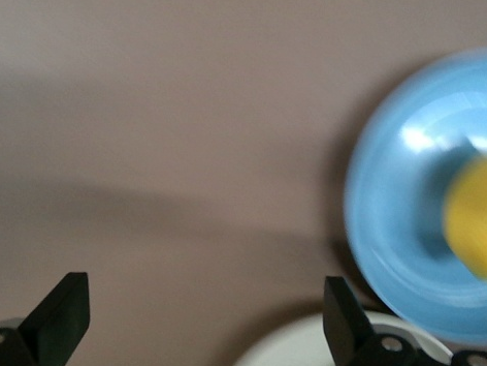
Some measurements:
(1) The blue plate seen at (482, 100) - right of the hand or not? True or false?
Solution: True
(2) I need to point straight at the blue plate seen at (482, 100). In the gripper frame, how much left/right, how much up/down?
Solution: You'd move 180 millimetres to the right and 82 millimetres up.
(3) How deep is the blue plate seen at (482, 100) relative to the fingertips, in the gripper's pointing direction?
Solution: Still 113 millimetres.
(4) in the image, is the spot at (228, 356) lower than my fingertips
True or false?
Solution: True.
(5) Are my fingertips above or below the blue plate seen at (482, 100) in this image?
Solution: In the image, the fingertips are below the blue plate seen at (482, 100).
